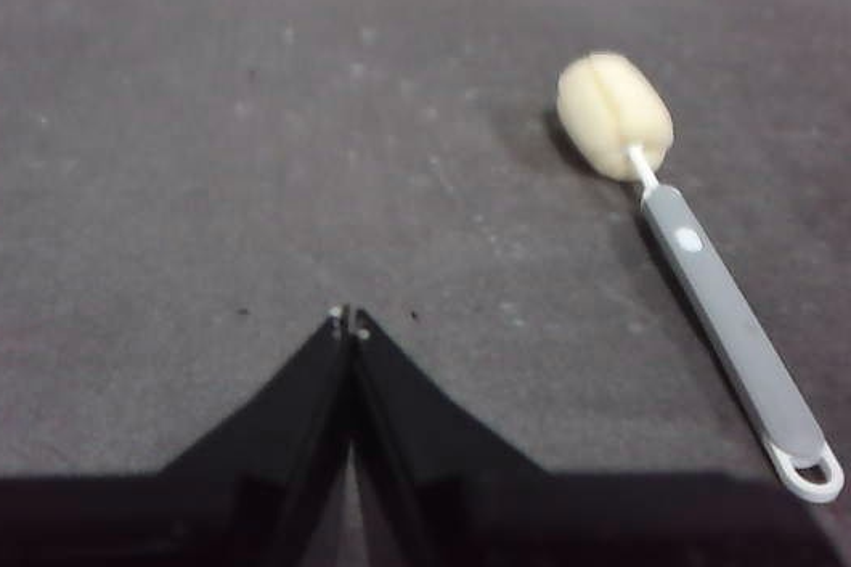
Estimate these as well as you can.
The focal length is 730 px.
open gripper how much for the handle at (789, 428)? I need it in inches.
~0.8 in
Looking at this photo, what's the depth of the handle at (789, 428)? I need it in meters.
~0.256 m
